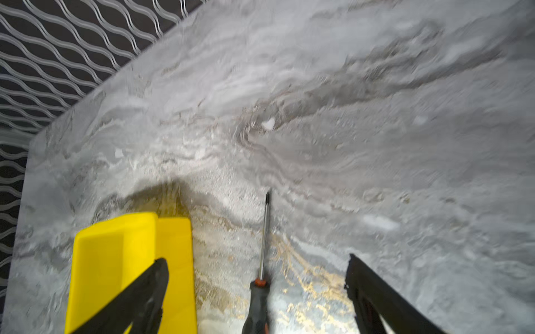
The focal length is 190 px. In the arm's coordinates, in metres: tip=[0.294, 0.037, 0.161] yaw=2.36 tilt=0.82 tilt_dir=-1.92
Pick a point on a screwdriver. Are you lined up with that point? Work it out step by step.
Screwdriver: pixel (259, 321)
Where the gripper would land if lowered vertically: (309, 237)
Offset right in the image ≈ -0.060 m
Offset up in the image ≈ -0.085 m
Image right, in the arm's axes = (cos(yaw), sin(yaw)) = (cos(2.36), sin(2.36)) = (-0.710, 0.704)
Image up, in the arm's axes = (-sin(yaw), cos(yaw)) = (-0.704, -0.710)
Move = offset right × image right + offset up × image up = -0.060 × (-0.710, 0.704) + (-0.085) × (-0.704, -0.710) = (0.102, 0.018) m
Goal = tip + move = (0.294, 0.037) + (0.102, 0.018) = (0.396, 0.055) m
Length of the move = √(0.102² + 0.018²) = 0.104 m
Lined up (within 0.02 m)? 0.104 ≥ 0.02, so no
